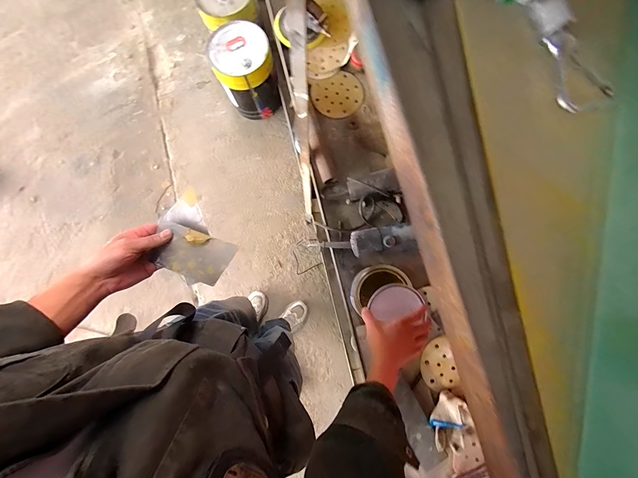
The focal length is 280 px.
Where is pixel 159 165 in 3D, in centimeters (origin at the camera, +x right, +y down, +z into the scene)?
(-86.7, -39.8, 151.9)

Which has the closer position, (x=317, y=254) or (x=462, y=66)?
(x=462, y=66)

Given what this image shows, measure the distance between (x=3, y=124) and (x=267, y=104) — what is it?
1399 mm

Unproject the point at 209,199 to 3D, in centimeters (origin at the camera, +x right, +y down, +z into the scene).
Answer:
(-58.3, -21.0, 148.8)

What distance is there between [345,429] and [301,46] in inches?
20.74

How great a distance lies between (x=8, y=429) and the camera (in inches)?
5.97

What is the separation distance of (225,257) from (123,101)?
5.444 feet

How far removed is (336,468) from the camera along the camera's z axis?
1.151ft

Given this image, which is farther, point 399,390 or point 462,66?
point 399,390

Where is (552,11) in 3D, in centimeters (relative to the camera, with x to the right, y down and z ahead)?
(13.0, -12.6, 15.5)

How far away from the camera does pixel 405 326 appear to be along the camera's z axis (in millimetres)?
539

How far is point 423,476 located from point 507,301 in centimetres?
70.5

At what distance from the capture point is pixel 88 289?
0.380m

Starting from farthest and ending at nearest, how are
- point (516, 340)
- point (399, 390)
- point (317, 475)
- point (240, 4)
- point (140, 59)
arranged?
point (140, 59), point (240, 4), point (399, 390), point (317, 475), point (516, 340)

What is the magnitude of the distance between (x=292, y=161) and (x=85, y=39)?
4.596ft

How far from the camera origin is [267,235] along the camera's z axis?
1441mm

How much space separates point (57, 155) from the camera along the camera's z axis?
1444 mm

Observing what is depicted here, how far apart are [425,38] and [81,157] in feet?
6.113

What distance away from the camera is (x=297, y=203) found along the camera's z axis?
1.462 metres

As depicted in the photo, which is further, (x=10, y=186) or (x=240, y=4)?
(x=10, y=186)

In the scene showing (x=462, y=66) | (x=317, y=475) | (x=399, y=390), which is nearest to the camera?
(x=462, y=66)

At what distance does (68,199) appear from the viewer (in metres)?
1.450

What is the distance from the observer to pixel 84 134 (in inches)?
58.28
